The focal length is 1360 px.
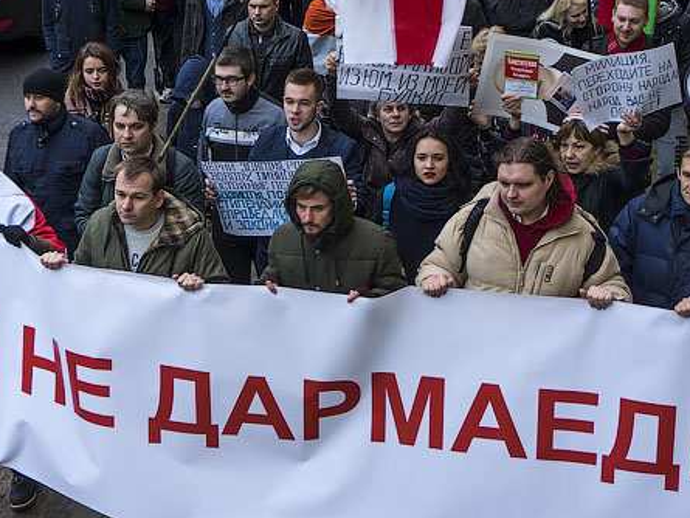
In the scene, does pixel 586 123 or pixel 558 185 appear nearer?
pixel 558 185

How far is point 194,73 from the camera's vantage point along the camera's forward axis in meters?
8.02

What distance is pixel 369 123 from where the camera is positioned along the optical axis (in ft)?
21.8

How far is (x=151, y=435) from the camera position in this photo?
531 centimetres

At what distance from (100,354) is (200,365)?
1.31ft

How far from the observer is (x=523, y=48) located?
272 inches

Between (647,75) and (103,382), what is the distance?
326 cm

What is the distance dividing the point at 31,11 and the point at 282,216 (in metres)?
7.58

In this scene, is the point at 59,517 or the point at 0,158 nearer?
the point at 59,517

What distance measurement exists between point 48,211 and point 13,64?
696 centimetres

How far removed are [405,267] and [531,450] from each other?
153 cm

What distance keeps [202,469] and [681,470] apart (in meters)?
1.81

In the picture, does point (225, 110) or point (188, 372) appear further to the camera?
point (225, 110)

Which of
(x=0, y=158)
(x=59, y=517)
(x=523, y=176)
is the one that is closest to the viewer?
(x=523, y=176)

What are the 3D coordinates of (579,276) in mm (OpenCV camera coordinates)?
(882, 67, 5095)

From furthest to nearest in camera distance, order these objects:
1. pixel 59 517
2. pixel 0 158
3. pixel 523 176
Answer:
1. pixel 0 158
2. pixel 59 517
3. pixel 523 176

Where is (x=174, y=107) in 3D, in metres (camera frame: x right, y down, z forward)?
(-1.04, -0.93, 8.32)

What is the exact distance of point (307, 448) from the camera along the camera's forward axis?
5215 millimetres

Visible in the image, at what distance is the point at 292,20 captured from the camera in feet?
37.3

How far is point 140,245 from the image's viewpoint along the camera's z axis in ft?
17.9

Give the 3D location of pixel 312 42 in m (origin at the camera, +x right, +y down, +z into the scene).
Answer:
(-0.20, -1.33, 8.30)

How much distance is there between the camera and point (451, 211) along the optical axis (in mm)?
6076

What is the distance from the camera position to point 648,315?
4765 mm
